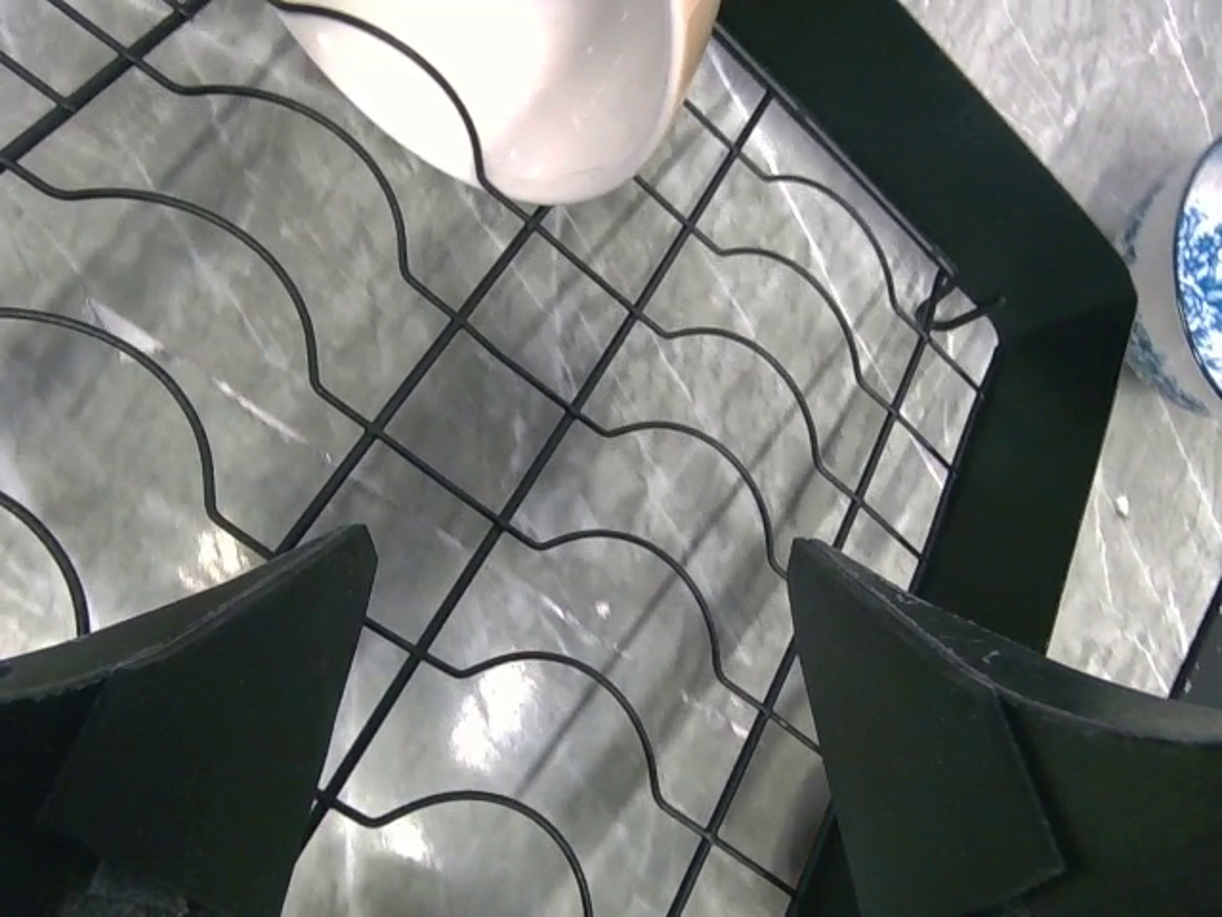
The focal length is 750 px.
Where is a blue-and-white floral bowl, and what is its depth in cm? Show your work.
Pixel: (1173, 234)
Opposite edges: (1171, 176), (1171, 400)
Apparent size = 400 − 176 = 224 px
True size ≈ 8.4 cm
Depth = focal length × true size / apparent size = 750 × 8.4 / 224 = 28.1 cm
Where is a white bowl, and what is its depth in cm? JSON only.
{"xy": [548, 113], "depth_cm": 20.3}
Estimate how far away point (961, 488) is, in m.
0.292
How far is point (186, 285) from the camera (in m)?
0.210
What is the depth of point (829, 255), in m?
0.280
